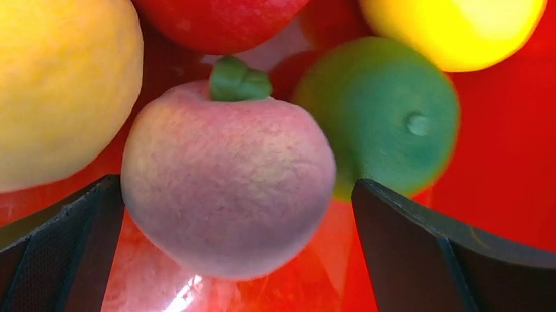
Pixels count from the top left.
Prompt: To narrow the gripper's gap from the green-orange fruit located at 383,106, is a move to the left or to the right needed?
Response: right

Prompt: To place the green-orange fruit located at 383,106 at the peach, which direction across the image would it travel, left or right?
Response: left

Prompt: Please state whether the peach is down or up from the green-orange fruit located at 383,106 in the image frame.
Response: down

